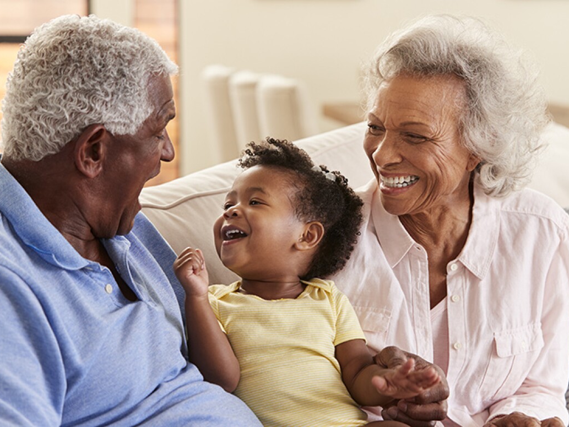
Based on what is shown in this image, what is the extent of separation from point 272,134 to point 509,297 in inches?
97.3

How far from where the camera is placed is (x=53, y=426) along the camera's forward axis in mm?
1151

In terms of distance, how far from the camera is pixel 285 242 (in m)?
1.65

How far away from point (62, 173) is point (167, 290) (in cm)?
34

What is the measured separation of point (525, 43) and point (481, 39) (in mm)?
4586

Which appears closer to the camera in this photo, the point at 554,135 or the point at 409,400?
the point at 409,400

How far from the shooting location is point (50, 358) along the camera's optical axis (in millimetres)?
1159

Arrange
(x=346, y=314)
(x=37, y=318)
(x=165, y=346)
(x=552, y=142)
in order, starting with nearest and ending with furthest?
(x=37, y=318) → (x=165, y=346) → (x=346, y=314) → (x=552, y=142)

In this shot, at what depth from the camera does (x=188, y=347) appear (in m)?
1.50

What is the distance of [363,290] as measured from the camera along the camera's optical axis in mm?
1733

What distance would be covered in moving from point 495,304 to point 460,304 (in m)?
0.08

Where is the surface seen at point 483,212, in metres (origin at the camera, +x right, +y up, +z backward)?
(0.44, 0.00, -1.83)

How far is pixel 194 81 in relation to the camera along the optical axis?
18.9 feet

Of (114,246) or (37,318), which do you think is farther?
(114,246)

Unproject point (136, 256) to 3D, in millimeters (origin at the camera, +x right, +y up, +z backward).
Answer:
(-274, -80, -1516)

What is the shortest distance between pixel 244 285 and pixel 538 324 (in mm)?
643

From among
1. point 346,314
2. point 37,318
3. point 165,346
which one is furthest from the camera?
point 346,314

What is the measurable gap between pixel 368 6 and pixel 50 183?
4901 mm

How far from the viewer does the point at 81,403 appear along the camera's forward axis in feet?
4.03

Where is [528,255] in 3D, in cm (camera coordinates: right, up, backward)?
(53, -9, -180)

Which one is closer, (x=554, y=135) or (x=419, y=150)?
(x=419, y=150)

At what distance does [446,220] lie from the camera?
1829mm

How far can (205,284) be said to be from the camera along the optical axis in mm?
1487
